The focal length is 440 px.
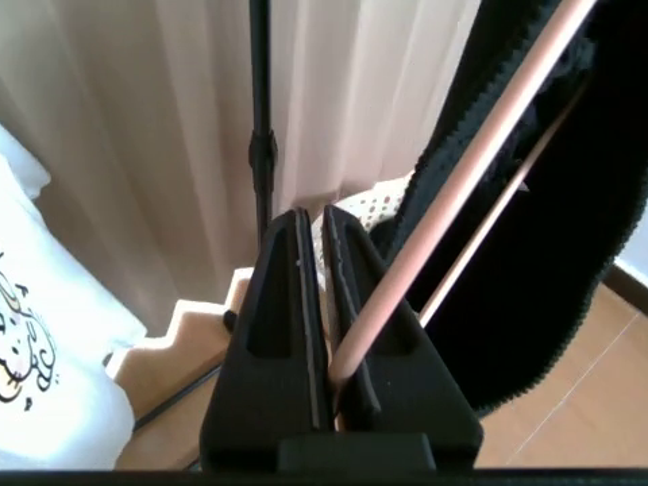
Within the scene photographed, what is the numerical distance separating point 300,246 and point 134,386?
1123 mm

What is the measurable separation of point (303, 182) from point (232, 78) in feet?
1.317

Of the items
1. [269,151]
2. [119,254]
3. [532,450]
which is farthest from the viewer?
[532,450]

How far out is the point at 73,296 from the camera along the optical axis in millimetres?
618

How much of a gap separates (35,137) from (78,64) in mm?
119

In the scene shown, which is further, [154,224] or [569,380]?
[569,380]

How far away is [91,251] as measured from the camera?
73.4cm

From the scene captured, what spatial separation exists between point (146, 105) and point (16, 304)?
13.40 inches

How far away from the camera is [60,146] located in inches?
23.06

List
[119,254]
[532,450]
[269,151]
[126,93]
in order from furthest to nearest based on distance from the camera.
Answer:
[532,450]
[119,254]
[126,93]
[269,151]

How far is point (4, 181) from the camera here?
0.466 m

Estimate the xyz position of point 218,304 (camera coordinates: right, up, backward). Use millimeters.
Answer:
(-297, -172, -1221)

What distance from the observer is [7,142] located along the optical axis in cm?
50.2

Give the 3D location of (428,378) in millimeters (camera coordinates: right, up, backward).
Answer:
(19, -24, -81)

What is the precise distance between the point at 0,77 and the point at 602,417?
4.586 feet

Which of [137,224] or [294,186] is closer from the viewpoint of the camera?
[137,224]

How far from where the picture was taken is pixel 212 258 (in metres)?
1.044

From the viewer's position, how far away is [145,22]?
0.546 metres

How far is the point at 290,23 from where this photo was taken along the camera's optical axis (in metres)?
0.729

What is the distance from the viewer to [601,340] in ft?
4.159

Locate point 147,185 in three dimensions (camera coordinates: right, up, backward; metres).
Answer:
(-0.327, 0.108, -0.794)

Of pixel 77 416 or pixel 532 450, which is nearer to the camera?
pixel 77 416

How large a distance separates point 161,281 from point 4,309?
1.893 ft
